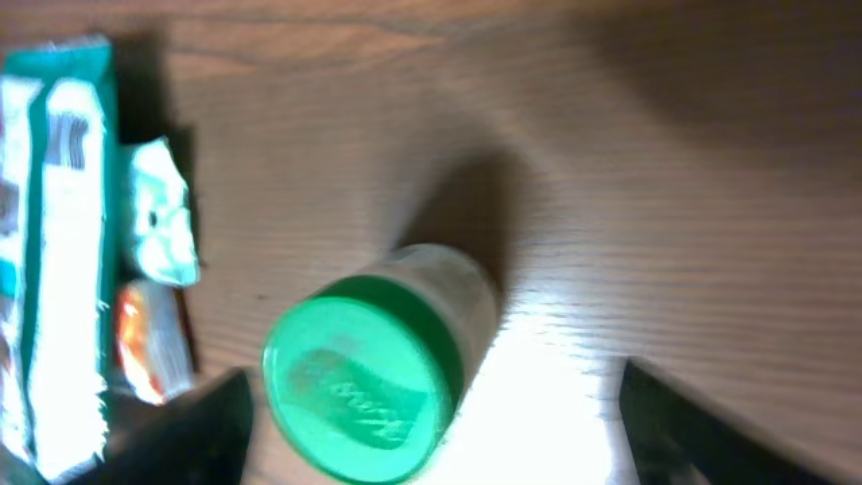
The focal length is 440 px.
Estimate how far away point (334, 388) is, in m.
0.132
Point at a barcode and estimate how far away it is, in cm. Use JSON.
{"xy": [68, 127], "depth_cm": 22.3}
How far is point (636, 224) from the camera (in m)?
0.174
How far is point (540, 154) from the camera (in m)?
0.182
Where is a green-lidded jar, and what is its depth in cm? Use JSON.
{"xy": [375, 349], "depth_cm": 12.7}
